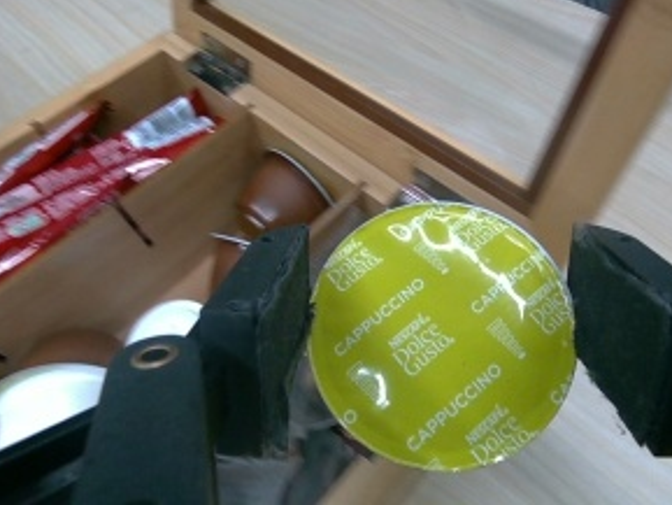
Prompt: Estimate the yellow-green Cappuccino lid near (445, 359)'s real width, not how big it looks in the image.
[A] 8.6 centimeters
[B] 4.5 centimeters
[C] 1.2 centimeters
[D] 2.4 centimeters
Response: [B]

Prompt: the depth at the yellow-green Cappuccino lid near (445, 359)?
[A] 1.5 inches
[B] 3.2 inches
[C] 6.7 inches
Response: [B]

